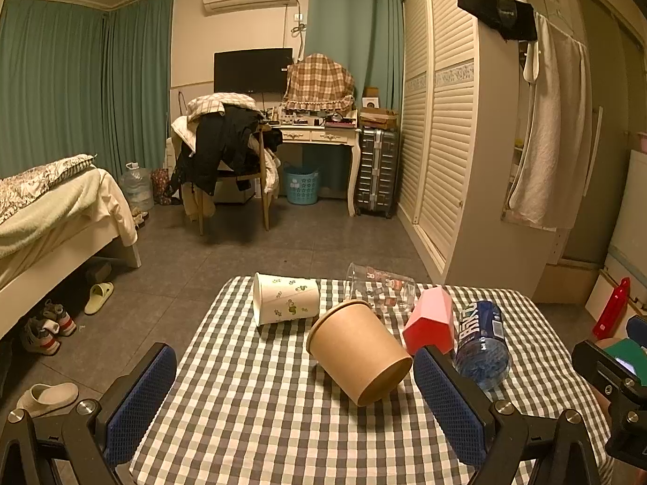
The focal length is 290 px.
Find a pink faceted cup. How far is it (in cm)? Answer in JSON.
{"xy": [430, 325], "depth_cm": 31.3}
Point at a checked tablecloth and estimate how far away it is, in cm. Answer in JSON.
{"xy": [287, 459], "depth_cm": 22.4}
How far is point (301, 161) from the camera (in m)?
2.549
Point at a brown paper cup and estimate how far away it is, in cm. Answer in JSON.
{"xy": [359, 354], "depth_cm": 26.0}
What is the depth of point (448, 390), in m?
0.079
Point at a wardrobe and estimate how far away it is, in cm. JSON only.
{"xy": [446, 131], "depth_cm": 132.8}
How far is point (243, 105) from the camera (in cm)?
146.2
